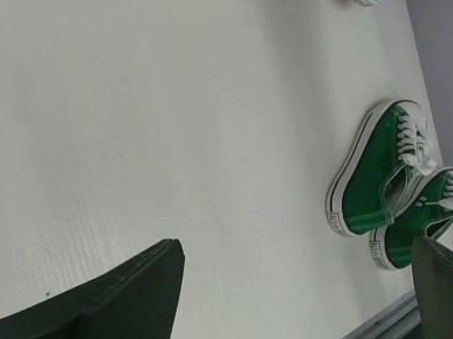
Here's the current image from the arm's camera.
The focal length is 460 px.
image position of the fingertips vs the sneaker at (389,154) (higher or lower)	lower
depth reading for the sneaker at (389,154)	0.562 m
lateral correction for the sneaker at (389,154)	right
